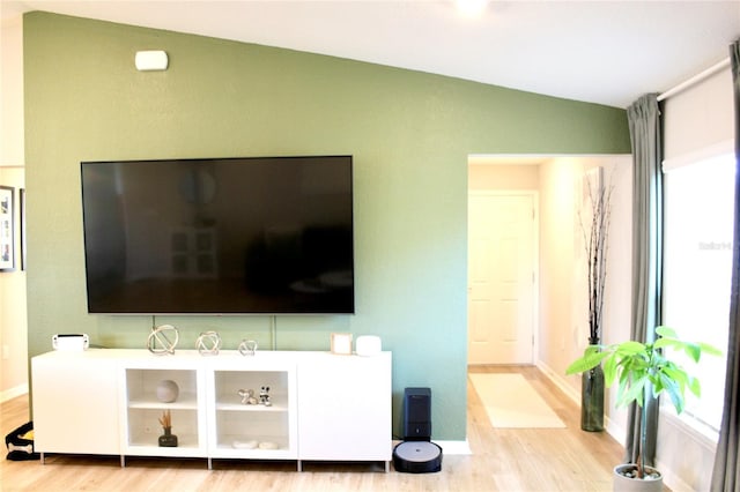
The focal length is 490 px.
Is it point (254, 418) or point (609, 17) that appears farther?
point (254, 418)

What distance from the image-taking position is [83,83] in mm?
3461

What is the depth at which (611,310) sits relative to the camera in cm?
363

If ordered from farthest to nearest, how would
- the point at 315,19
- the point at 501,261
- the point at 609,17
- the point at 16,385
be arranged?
the point at 501,261 → the point at 16,385 → the point at 315,19 → the point at 609,17

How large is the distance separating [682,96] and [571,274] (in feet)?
6.87

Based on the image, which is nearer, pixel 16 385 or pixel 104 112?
pixel 104 112

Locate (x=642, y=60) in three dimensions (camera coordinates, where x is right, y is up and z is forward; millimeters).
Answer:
(1405, 957, 2518)

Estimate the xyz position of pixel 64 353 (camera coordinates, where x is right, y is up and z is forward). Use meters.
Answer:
(-2.05, -0.72, 3.27)

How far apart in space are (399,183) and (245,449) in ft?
6.62

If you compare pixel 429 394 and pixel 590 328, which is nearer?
pixel 429 394

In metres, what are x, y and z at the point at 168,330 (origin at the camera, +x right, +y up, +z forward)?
(-1.43, -0.60, 3.46)

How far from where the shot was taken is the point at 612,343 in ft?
11.7

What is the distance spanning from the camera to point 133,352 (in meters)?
3.34

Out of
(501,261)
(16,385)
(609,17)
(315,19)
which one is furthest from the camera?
(501,261)

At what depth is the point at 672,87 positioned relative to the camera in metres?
2.81

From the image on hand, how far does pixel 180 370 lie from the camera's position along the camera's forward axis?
132 inches

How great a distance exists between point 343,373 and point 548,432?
5.73 feet

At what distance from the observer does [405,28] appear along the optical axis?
2680 millimetres

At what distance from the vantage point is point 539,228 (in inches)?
222

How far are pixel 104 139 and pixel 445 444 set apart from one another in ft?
10.6

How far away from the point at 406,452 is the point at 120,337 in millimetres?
2150

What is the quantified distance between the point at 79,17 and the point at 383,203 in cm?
252

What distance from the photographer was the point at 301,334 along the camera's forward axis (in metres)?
3.38
